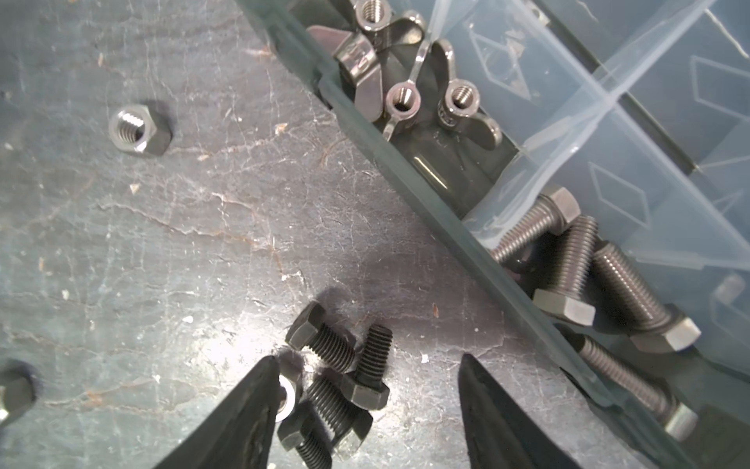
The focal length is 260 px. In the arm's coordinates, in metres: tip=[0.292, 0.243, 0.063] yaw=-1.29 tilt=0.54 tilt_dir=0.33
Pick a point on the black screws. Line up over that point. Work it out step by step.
Black screws: pixel (331, 344)
Where the gripper would land: (367, 335)
Gap right in the picture ≈ -0.019 m
Gap up in the picture ≈ -0.003 m
Picture right, in the arm's axes = (cos(yaw), sin(yaw)) = (cos(-1.29), sin(-1.29)) = (0.277, -0.961)
Picture up, in the arm's axes = (-sin(yaw), cos(yaw)) = (0.961, 0.277)
Move = gap right · picture right + gap up · picture up = -0.019 · (0.277, -0.961) + (-0.003) · (0.961, 0.277) = (-0.008, 0.017) m
Target = tip + move = (0.292, 0.243) + (-0.008, 0.017) = (0.284, 0.260) m
Length of the move = √((-0.008)² + 0.017²) = 0.019 m
Lined up before moving (within 0.02 m)? 0.019 < 0.02, so yes
